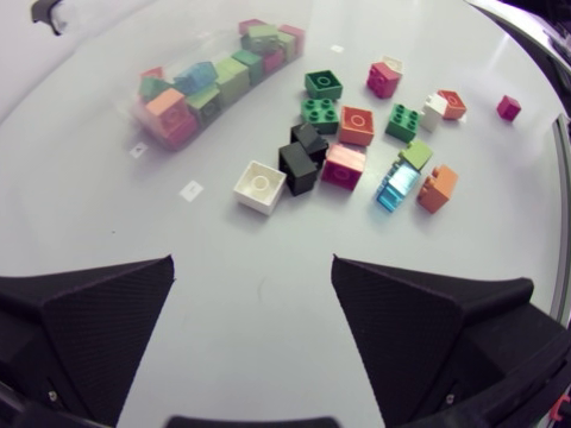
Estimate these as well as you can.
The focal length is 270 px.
The white brick at (261, 187) is it farther from camera than the point at (107, 25)?
=> yep
what is distance between the white brick at (261, 187) and the point at (107, 25)
=> approximately 17.2 centimetres
The point at (243, 121) or the point at (157, 89), which one's closer?
=> the point at (157, 89)
